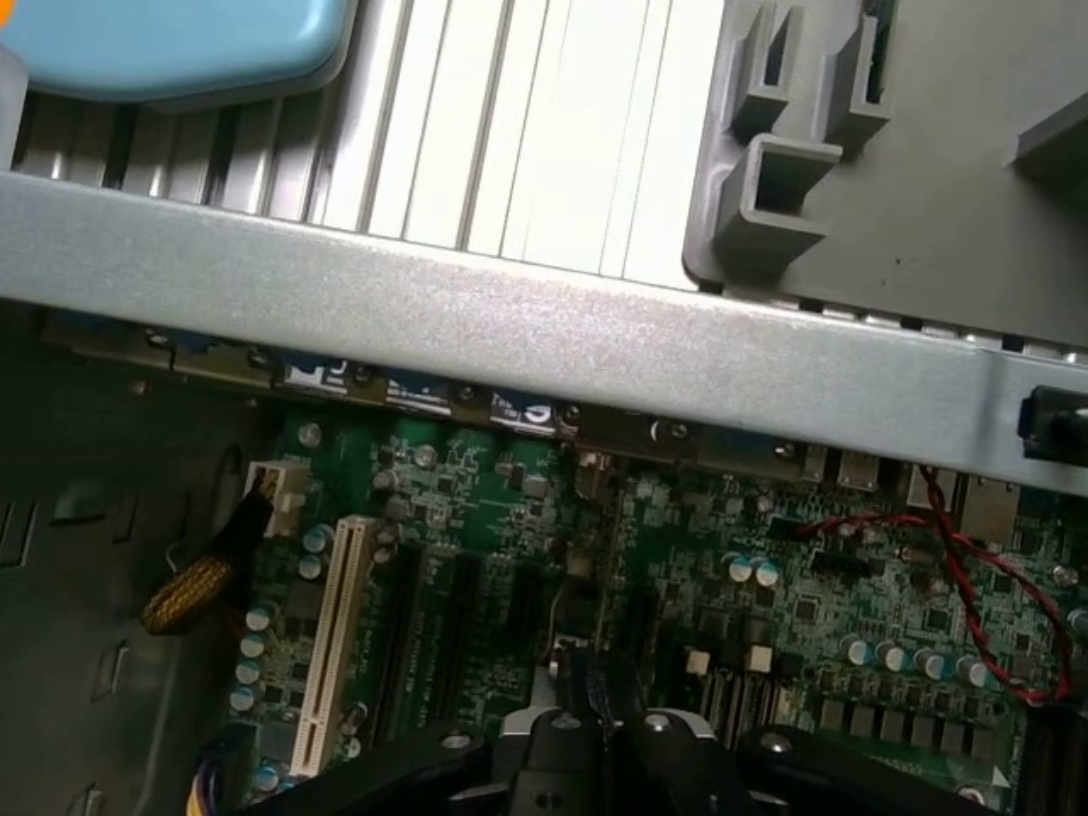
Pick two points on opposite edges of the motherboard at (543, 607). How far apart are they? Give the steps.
Actual size ≈ 24.9 cm
Edges: (253, 603), (962, 615)
Size in the image = √((962 - 253)² + (615 - 603)²) = 709 px
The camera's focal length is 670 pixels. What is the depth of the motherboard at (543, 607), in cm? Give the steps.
Depth = focal length × actual size / size in the image = 670 × 24.9 / 709 = 23.5 cm
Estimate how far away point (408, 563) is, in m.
0.23
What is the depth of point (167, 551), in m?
0.19
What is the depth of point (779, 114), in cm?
23.7
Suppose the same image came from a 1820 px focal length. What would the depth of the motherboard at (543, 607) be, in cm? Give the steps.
Depth = focal length × actual size / size in the image = 1820 × 24.9 / 709 = 63.9 cm
